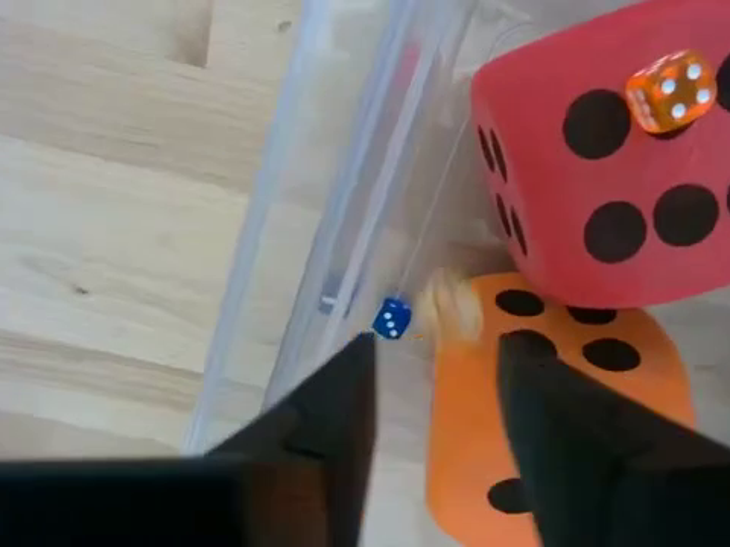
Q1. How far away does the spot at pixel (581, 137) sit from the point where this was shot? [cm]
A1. 11.8 centimeters

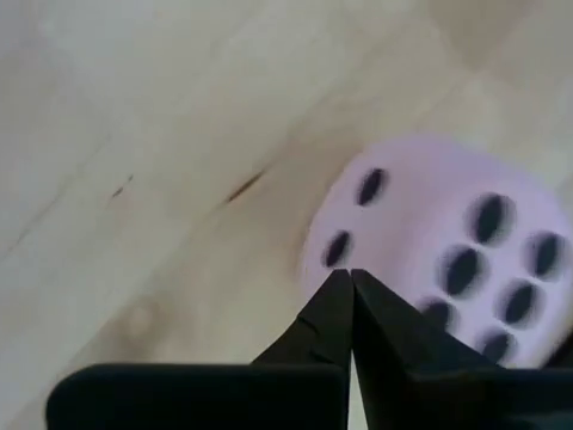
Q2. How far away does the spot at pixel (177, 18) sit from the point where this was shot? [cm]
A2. 16.4 centimeters

